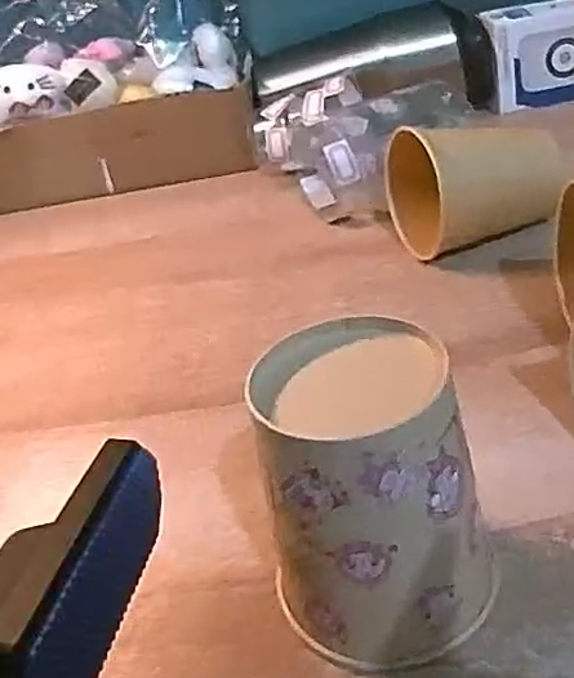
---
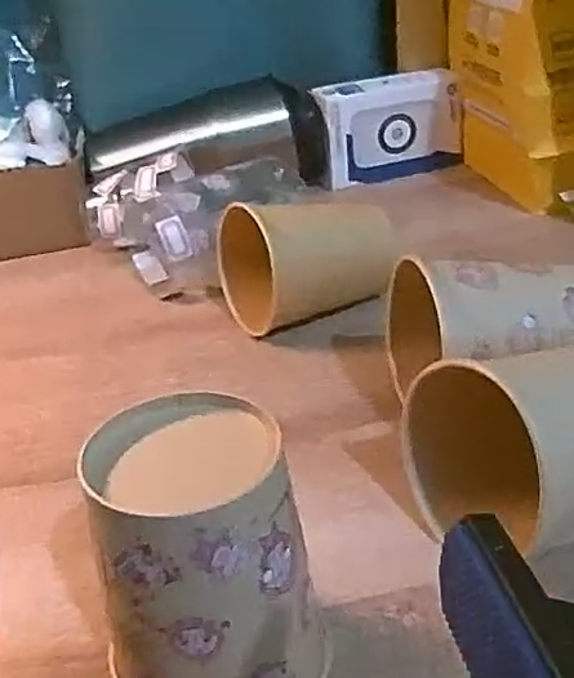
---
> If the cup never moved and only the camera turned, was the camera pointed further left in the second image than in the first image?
No.
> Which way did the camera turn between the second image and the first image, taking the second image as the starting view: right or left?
Left.
